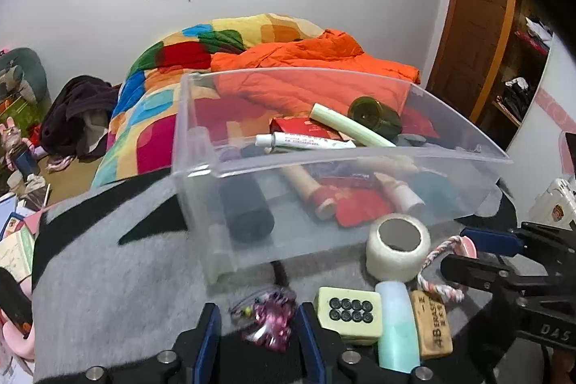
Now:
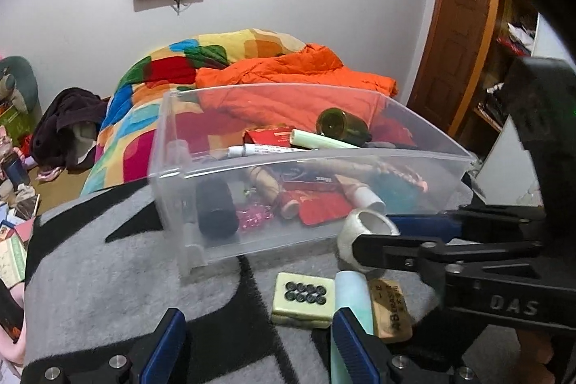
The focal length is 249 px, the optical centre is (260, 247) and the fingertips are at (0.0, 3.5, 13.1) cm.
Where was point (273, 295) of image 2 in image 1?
[316, 313]
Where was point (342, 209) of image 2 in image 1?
[380, 209]
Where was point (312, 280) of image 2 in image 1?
[357, 295]
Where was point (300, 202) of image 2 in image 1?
[336, 201]
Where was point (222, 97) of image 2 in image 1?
[240, 82]
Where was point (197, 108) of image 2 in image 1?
[214, 93]
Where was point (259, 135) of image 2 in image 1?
[288, 123]
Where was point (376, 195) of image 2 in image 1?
[417, 194]
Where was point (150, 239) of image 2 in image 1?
[171, 241]
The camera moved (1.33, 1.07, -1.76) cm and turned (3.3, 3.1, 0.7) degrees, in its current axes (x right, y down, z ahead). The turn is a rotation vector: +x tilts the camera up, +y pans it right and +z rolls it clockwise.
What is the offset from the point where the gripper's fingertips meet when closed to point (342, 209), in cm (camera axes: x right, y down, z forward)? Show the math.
Match in image 1: (380, 209)
Lens distortion: too large to triangulate
Estimated depth ≈ 15.5 cm
Right of the camera ≈ 5.4 cm
Down from the camera ≈ -2.5 cm
From the fingertips = (right, down, depth) - fingertips = (5.4, -2.5, 15.5) - (0.0, 3.5, 13.1) = (5.4, -6.0, 2.4) cm
Between the fingers? no
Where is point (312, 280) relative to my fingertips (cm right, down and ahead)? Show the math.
Match in image 1: (357, 295)
Lens distortion: too large to triangulate
Estimated depth ≈ 13.5 cm
Right of the camera = (x - centre x) · depth / focal length = (312 - 260) · 13.5 / 249 = 2.8 cm
Down from the camera = (y - centre y) · depth / focal length = (280 - 247) · 13.5 / 249 = 1.8 cm
From the fingertips = (right, down, depth) - fingertips = (2.8, 1.8, 13.5) - (0.0, 3.5, 13.1) = (2.8, -1.7, 0.4) cm
Between the fingers? maybe
